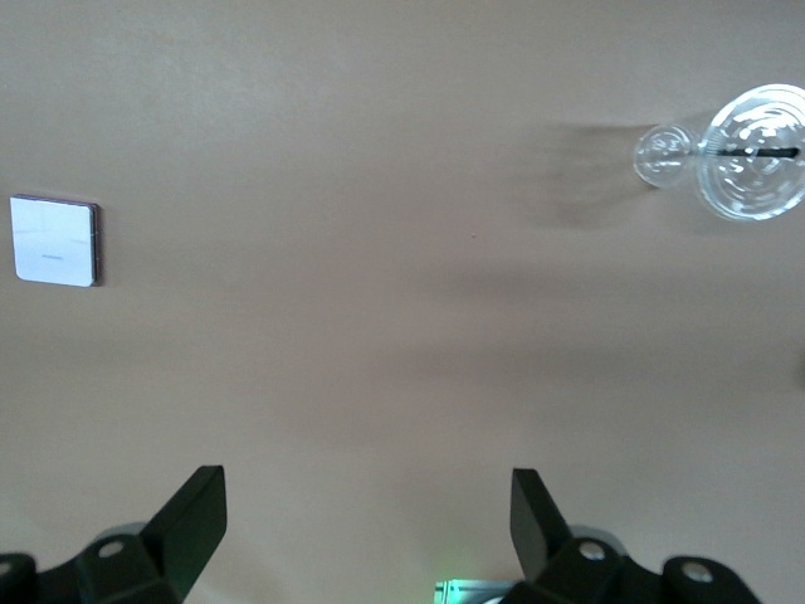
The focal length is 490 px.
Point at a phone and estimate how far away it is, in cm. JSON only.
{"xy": [55, 240], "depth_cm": 48.5}
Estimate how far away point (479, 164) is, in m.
0.495
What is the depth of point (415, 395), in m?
0.570
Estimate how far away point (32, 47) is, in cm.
45.1
